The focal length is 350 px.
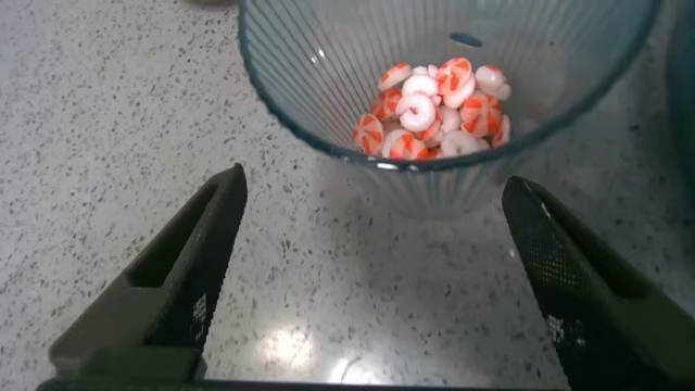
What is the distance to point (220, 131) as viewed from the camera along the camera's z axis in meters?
0.207

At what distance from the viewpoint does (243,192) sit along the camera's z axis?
0.121m

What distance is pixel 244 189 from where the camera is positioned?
122 mm

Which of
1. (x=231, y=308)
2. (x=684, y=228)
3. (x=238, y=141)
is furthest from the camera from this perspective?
(x=238, y=141)

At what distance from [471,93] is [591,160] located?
0.200 ft

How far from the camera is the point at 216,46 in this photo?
0.725 feet

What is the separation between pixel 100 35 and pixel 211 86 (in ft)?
0.362

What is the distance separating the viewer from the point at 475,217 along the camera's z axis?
162 millimetres

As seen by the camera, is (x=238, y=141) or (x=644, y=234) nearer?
(x=644, y=234)

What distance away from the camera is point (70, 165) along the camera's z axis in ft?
0.757

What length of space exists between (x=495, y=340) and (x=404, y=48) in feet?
0.483

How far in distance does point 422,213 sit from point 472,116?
48 millimetres

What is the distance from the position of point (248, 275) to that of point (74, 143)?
0.160 metres

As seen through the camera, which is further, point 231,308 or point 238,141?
point 238,141

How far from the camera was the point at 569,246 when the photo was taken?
0.087 meters

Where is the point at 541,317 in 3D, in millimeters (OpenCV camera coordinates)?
(82, 50, 147)

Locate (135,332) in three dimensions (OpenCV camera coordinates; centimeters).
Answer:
(-4.0, 2.6, 6.7)

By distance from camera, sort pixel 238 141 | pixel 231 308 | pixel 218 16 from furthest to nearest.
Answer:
pixel 218 16 > pixel 238 141 > pixel 231 308

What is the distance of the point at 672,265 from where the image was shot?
13.9 cm

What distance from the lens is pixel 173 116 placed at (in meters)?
0.218

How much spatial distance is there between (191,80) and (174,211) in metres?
0.083

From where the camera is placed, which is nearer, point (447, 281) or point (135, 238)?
point (447, 281)

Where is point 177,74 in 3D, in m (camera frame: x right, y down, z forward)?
(-0.107, -0.080, 0.224)
